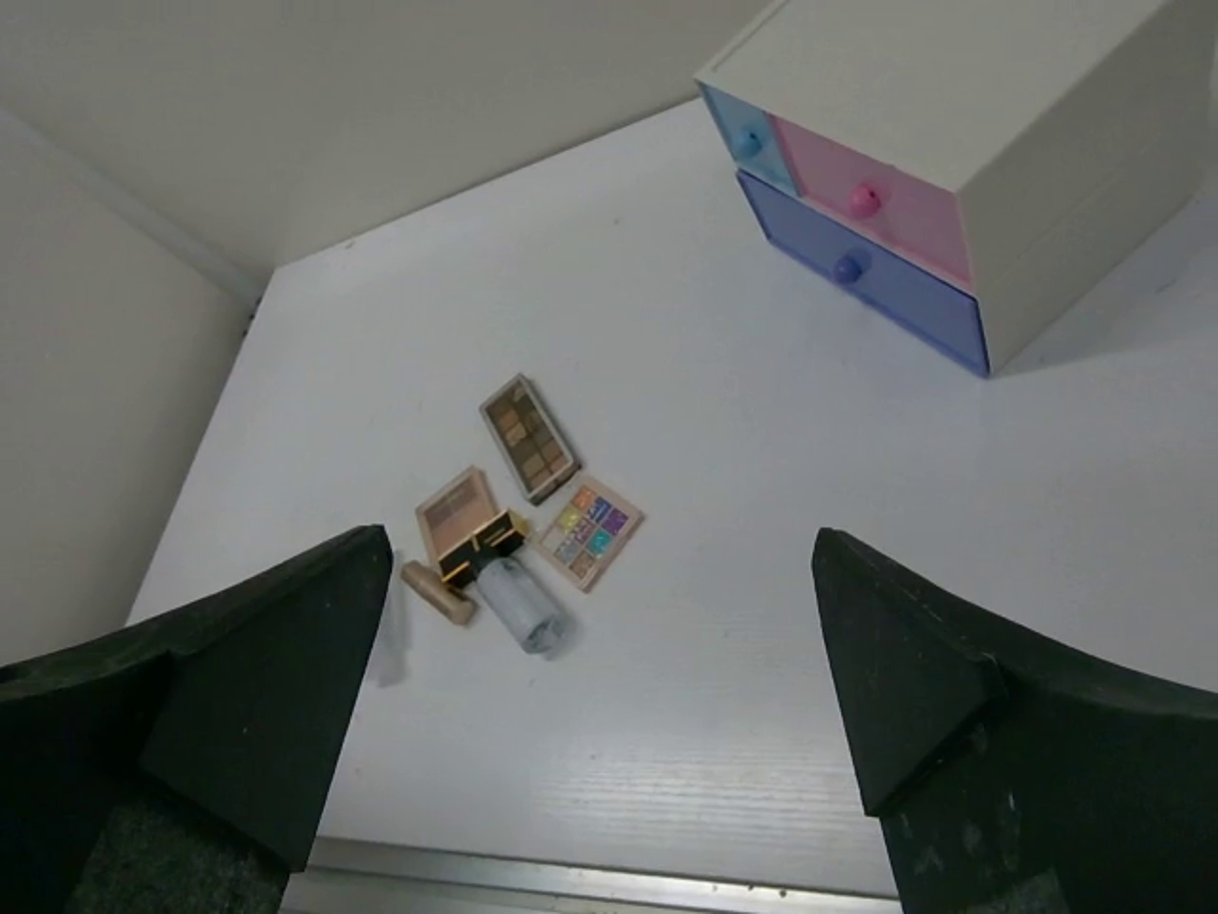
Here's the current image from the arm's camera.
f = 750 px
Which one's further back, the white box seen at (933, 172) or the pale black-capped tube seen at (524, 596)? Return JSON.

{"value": "pale black-capped tube"}

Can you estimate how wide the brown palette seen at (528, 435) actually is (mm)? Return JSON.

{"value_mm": 51}

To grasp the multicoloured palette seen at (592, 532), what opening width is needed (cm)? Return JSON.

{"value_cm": 7}

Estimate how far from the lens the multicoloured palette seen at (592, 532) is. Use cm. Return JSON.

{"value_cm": 55}

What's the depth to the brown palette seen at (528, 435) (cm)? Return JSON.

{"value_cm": 64}

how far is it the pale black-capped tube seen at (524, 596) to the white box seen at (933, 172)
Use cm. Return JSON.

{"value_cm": 36}

